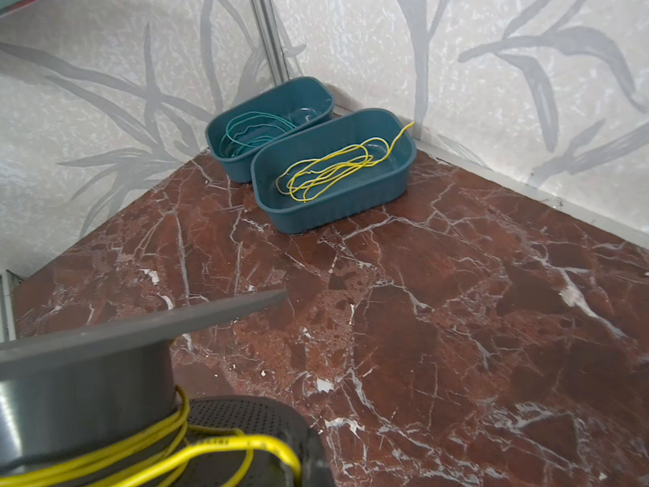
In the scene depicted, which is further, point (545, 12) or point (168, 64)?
point (168, 64)

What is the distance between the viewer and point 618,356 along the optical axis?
13.62 inches

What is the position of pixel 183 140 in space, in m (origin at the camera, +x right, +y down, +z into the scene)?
(-0.332, -0.223, 0.732)

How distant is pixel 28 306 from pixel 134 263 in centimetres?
21.1

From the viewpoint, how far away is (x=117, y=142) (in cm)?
63.9

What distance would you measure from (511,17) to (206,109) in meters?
0.591

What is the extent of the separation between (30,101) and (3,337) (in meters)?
0.387

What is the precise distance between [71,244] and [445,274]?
0.753m

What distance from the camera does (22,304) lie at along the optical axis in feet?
1.747

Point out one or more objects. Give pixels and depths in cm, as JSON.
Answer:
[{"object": "teal bin", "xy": [342, 208], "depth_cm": 48.6}]

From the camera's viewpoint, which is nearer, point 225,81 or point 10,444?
point 10,444

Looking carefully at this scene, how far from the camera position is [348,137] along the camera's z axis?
57.5 centimetres

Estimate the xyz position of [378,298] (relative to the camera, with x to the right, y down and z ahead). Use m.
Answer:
(0.067, 0.069, 0.425)

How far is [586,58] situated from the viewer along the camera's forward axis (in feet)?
1.264

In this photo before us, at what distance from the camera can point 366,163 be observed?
0.552 metres

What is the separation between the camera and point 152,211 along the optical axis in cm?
61.7

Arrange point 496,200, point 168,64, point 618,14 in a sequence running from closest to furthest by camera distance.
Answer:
point 618,14
point 496,200
point 168,64

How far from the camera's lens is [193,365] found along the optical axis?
1.345 ft
